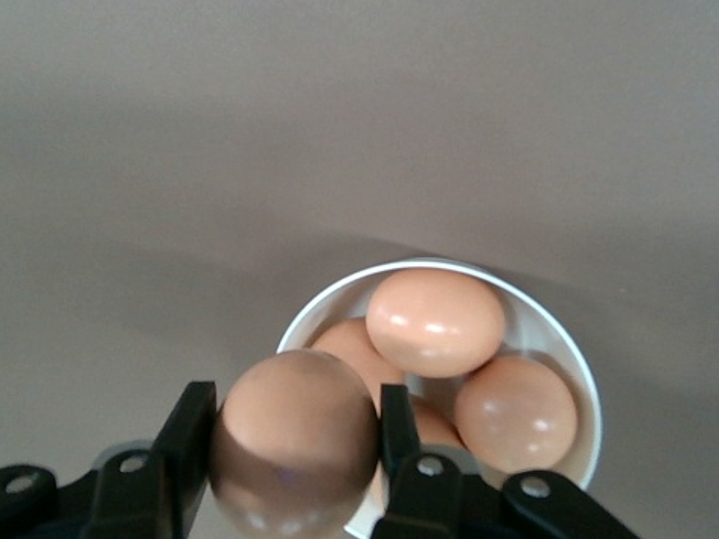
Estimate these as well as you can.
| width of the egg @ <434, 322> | 0.051 metres |
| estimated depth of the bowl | 0.229 metres |
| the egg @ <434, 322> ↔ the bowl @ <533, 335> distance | 0.048 metres |
